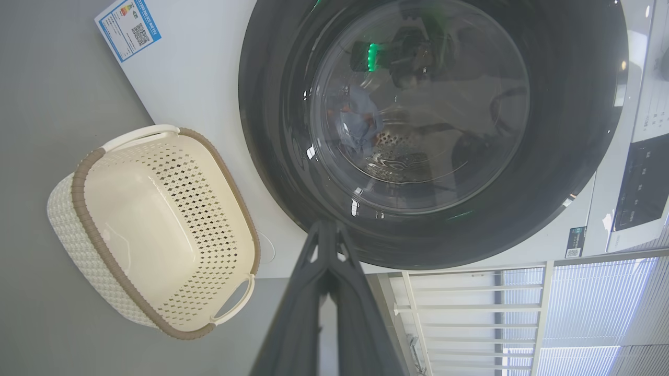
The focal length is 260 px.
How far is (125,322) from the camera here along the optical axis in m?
0.35

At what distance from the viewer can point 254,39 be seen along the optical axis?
30.8 centimetres

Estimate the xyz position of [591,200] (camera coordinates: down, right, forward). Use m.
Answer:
(0.025, 0.358, 0.340)

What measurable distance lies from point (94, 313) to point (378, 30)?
524mm

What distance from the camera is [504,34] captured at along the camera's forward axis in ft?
0.89

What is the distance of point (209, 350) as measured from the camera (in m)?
0.46

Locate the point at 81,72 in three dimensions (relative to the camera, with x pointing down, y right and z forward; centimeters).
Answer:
(-16.8, -38.6, 36.3)

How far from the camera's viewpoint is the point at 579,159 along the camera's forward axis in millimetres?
280

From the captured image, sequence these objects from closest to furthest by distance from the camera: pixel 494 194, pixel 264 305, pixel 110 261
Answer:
pixel 110 261 < pixel 494 194 < pixel 264 305

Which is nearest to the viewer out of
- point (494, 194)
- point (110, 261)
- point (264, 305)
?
point (110, 261)

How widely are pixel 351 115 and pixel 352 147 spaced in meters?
0.05

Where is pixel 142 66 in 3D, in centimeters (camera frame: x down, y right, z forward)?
(-18.8, -31.0, 39.5)

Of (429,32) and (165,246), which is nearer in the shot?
(429,32)

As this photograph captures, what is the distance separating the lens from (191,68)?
1.239ft

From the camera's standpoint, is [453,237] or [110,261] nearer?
[110,261]

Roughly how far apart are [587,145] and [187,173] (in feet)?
1.86

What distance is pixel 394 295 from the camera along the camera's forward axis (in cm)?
155.6

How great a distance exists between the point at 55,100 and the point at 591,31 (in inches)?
25.10

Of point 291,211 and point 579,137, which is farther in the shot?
point 291,211

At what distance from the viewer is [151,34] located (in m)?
0.36

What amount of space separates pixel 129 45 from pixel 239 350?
60.3 centimetres

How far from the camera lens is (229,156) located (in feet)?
1.44

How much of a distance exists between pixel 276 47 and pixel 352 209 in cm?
25.2
